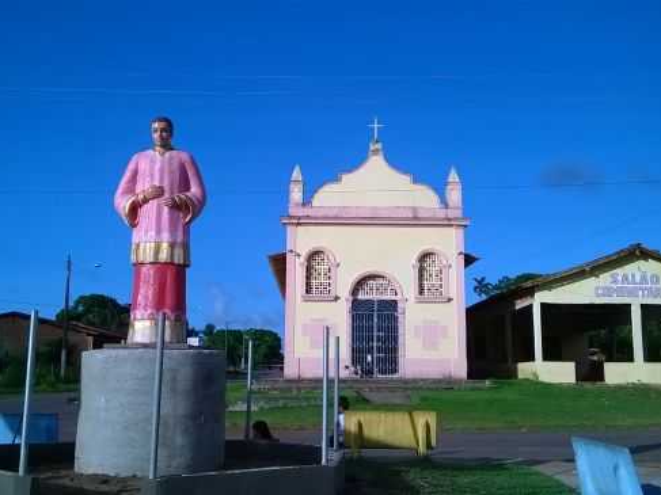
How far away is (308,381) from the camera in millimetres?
27234

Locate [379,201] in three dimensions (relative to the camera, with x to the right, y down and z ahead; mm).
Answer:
(1896, -1791, 29908)

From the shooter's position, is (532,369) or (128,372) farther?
(532,369)

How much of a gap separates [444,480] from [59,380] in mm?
39494

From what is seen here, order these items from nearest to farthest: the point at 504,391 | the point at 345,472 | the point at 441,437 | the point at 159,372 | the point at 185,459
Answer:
1. the point at 159,372
2. the point at 185,459
3. the point at 345,472
4. the point at 441,437
5. the point at 504,391

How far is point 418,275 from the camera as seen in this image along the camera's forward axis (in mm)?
29331

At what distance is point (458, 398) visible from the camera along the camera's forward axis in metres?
24.3

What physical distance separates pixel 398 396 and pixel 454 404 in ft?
7.29

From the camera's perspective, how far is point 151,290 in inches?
319

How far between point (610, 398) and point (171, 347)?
67.8 feet

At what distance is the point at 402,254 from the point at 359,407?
8.95 meters

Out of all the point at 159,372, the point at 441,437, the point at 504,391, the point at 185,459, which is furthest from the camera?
the point at 504,391

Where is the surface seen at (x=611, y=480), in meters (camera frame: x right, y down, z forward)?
(2.26, 1.88, 6.20)

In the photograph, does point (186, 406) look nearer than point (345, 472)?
Yes

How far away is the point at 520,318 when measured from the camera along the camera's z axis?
3923 centimetres

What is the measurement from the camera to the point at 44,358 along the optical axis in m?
50.8

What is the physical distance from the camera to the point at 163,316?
6.03 meters

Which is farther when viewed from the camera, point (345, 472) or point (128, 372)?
point (345, 472)

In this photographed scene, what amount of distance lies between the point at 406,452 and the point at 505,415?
7904mm

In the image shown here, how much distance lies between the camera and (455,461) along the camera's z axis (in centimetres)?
1231

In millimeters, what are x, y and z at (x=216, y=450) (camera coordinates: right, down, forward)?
(-1105, 1972, 7464)

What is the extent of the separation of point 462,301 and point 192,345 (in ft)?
72.3

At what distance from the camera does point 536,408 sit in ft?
73.1
